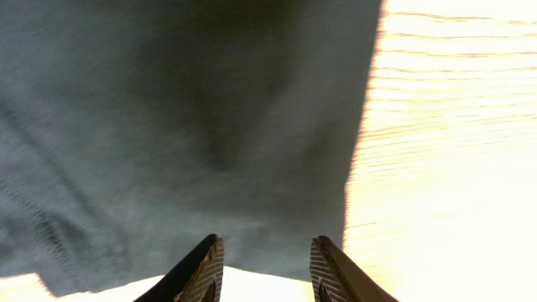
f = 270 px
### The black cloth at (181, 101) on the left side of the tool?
yes

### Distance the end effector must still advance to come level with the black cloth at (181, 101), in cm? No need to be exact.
7 cm

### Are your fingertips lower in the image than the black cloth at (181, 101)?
yes

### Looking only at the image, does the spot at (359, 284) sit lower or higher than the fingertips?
lower

